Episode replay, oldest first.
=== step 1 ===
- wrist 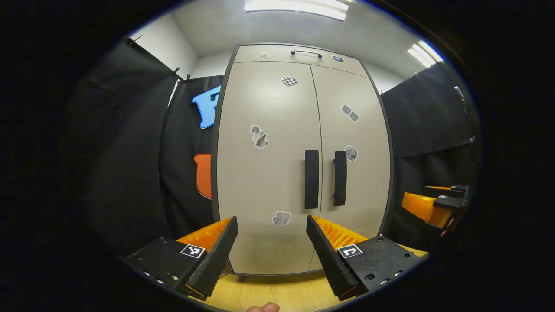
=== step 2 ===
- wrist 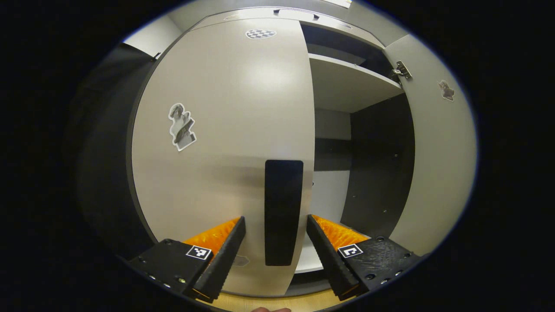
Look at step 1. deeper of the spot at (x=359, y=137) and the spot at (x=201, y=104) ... The spot at (x=201, y=104)
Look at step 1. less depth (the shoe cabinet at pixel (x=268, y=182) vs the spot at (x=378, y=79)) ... The shoe cabinet at pixel (x=268, y=182)
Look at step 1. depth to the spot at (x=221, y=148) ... 296 mm
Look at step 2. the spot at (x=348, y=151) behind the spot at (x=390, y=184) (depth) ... 195 mm
